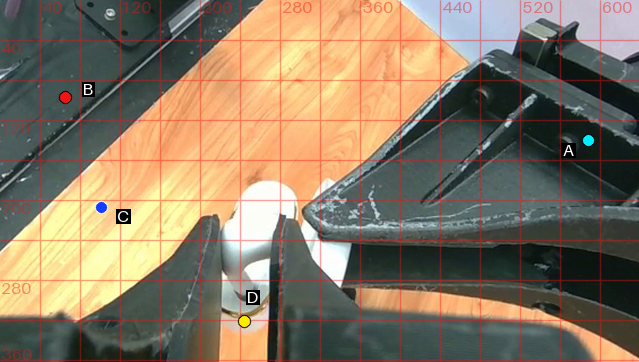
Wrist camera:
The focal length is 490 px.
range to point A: 15.1 centimeters
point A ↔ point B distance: 38.2 centimeters
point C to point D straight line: 25.2 centimeters
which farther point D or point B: point B
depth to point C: 37.2 centimeters
